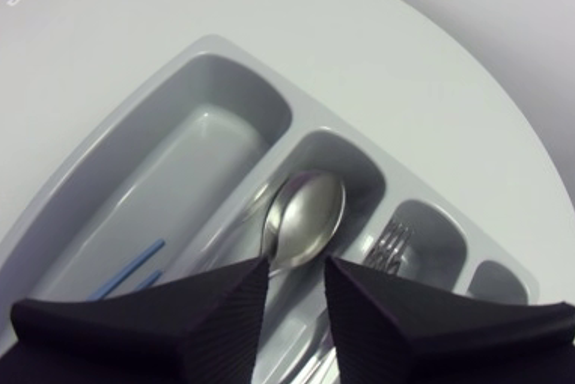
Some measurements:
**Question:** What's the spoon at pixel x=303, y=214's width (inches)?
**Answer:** about 1.7 inches

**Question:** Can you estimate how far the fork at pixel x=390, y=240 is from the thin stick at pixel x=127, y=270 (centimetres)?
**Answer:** about 16.8 centimetres

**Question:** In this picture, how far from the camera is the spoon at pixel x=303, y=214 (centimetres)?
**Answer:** about 20.0 centimetres

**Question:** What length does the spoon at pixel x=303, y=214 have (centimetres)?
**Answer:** about 6.9 centimetres

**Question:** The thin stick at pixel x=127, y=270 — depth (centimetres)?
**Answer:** about 18.9 centimetres

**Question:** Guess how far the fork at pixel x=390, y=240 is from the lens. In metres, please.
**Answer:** about 0.210 metres

